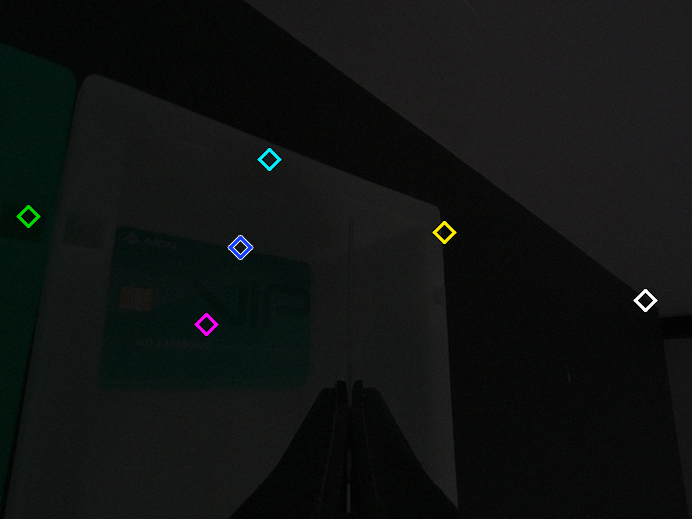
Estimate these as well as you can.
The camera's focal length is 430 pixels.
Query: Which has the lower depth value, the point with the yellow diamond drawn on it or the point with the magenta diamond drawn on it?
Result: point with the magenta diamond drawn on it
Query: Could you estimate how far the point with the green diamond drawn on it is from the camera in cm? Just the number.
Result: 7.8
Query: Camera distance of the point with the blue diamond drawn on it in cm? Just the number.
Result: 18.0
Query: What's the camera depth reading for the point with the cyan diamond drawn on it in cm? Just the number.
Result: 11.6
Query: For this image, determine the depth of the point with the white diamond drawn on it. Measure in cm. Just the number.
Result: 57.0
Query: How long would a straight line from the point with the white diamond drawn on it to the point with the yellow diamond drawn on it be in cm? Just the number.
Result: 43.9
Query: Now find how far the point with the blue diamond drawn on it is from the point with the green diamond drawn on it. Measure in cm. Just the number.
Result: 10.3
